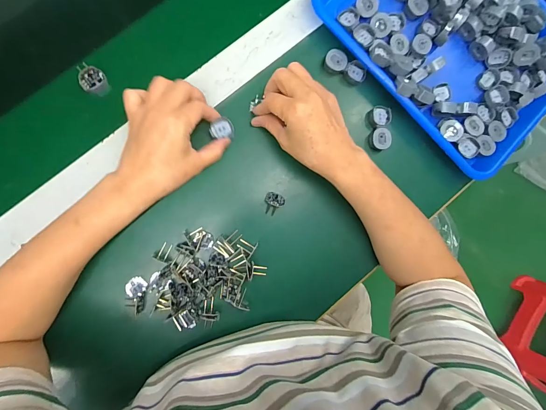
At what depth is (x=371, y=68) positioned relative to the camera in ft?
1.271

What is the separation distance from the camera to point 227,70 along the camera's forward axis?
39.0 cm

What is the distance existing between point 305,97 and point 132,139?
0.613 feet

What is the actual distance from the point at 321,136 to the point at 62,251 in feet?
0.933

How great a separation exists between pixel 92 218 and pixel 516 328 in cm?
144.7

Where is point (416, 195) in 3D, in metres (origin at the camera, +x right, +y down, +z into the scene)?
(0.205, -0.013, 0.443)

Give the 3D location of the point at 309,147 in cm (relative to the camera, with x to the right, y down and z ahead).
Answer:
(3.9, -6.2, 33.4)

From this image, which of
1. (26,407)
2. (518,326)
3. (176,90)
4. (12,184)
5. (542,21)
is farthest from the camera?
(518,326)

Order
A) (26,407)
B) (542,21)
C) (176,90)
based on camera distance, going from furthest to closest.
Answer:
(542,21) → (176,90) → (26,407)

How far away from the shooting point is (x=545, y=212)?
1.212m

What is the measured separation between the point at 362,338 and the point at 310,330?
0.195 ft

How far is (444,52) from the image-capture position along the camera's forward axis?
0.419m

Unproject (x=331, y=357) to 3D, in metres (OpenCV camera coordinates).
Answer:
(0.060, 0.158, 0.321)

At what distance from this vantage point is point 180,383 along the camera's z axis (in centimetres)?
30.1

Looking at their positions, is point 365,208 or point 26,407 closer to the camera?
point 26,407

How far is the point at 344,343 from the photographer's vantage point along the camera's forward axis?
33.9 cm

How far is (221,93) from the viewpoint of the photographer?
38.7 centimetres

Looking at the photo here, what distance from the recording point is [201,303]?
0.387 metres

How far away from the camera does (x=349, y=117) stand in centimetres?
42.4

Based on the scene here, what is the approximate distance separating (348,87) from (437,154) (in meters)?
0.157

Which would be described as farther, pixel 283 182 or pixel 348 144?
pixel 283 182

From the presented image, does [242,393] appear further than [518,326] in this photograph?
No

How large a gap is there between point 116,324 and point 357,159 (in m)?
0.357
